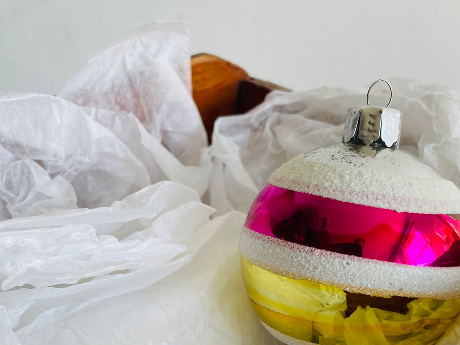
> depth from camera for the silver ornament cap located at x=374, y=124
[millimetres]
Close to 203 millimetres.
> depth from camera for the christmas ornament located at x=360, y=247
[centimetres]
Roughly 18.8 centimetres.
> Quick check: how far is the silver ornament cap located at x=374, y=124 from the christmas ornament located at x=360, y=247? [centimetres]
Just about 3.5 centimetres.
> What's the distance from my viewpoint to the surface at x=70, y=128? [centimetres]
The camera is 25.0 centimetres from the surface at x=70, y=128.
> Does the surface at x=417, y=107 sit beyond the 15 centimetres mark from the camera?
Yes
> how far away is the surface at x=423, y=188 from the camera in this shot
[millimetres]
It's roughly 195 millimetres from the lens.
